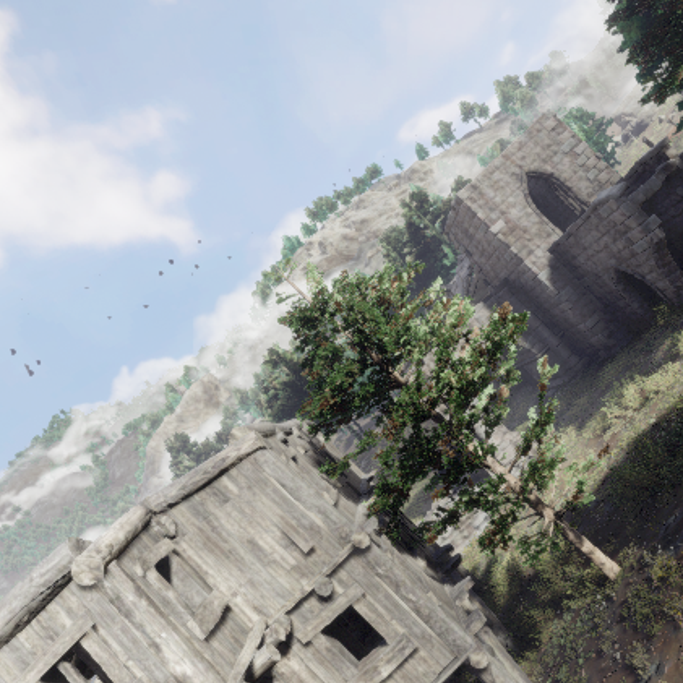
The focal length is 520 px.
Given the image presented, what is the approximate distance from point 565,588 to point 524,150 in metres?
18.4

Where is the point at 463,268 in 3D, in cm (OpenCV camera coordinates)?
(860, -503, 3583)

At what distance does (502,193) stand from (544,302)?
531cm

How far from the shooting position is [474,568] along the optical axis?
19.5 metres

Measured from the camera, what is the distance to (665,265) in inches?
666

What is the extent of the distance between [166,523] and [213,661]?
2890 millimetres

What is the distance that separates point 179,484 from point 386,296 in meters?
5.91

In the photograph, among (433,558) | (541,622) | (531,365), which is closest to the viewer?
(541,622)

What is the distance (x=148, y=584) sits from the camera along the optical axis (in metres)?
7.73

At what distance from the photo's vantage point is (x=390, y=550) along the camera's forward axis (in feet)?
32.3

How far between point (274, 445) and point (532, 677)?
8254mm

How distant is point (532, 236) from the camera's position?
73.8 ft

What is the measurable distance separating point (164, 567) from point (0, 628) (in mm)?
2255

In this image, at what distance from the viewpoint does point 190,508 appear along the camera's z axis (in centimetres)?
960

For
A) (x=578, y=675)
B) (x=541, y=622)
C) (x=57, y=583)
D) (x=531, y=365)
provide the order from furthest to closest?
(x=531, y=365) > (x=541, y=622) > (x=578, y=675) > (x=57, y=583)

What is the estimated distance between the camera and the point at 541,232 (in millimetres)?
22490

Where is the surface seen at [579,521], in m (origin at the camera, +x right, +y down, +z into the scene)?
(7.05, 5.30, 14.46)

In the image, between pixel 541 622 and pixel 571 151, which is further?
pixel 571 151

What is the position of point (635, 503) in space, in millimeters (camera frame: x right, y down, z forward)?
(7607, 4193, 12597)

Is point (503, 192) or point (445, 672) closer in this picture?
point (445, 672)

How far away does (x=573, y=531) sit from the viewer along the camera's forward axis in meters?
11.2

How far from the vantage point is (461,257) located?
37.6m

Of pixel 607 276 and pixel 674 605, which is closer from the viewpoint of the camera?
pixel 674 605
